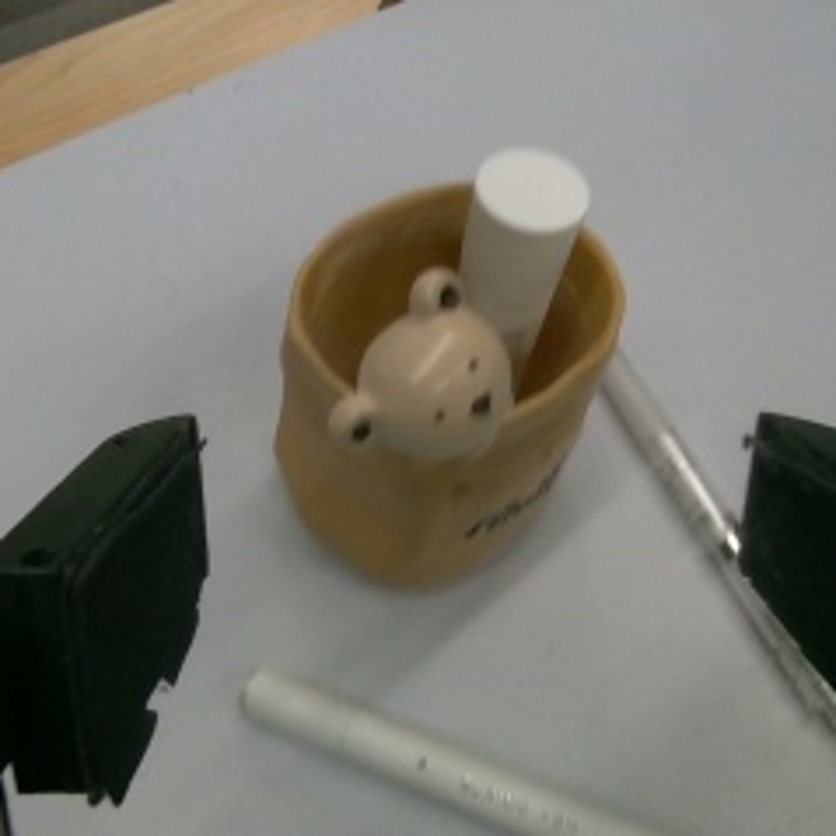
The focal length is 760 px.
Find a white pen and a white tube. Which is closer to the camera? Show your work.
White pen: pixel (400, 753), depth: about 18.1 cm
White tube: pixel (529, 211), depth: about 15.6 cm
Depths: 15.6 < 18.1
Answer: white tube
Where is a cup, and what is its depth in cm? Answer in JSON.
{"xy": [414, 515], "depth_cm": 17.4}
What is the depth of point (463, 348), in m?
0.131
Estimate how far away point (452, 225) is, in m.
0.192
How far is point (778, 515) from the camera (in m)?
0.087
